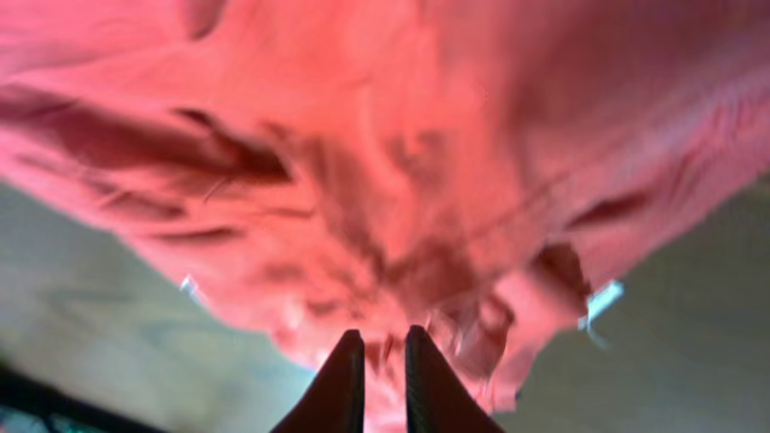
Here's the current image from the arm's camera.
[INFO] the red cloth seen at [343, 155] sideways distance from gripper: 0.7 in to the left
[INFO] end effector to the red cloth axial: 4.1 in
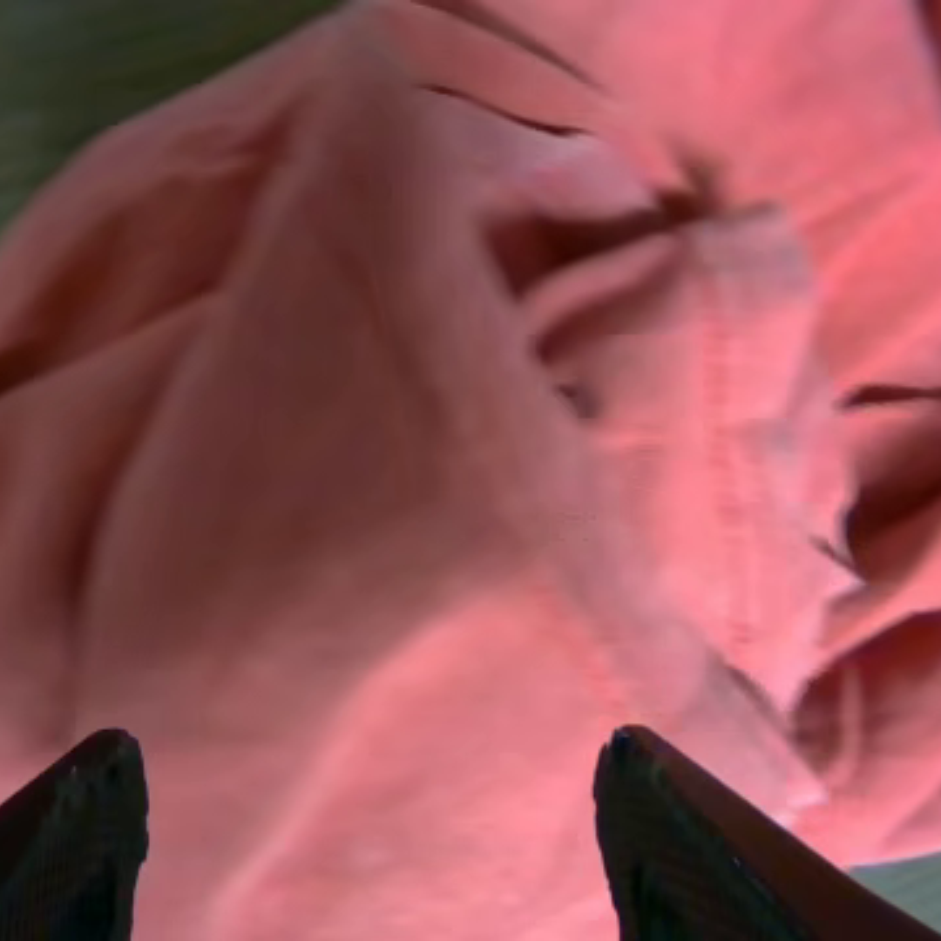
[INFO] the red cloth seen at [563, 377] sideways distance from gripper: 1.3 in to the right
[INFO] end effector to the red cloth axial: 2.5 in
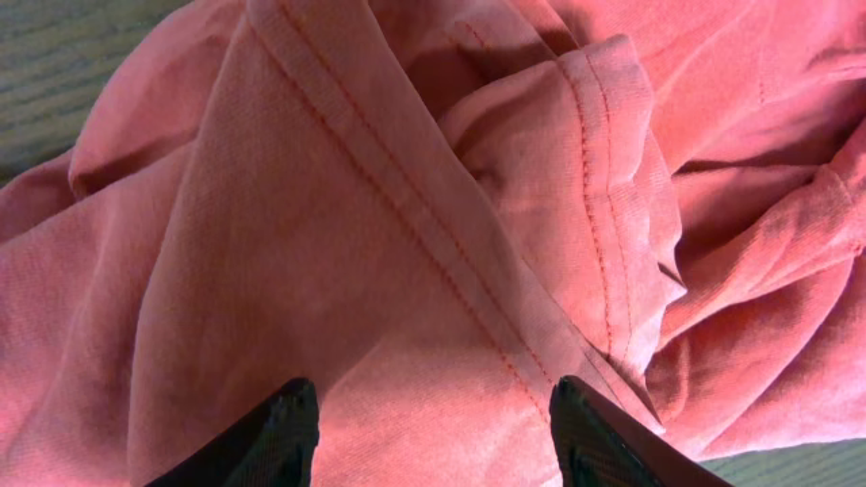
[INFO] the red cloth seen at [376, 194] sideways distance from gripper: 0.5 in to the left
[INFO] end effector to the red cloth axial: 0.9 in
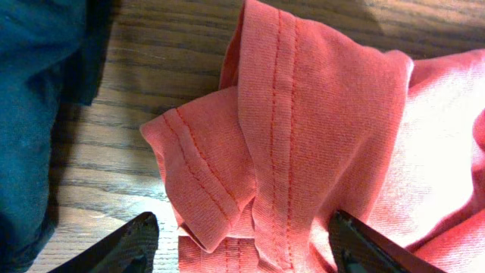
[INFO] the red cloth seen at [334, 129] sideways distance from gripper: 1.2 in to the right
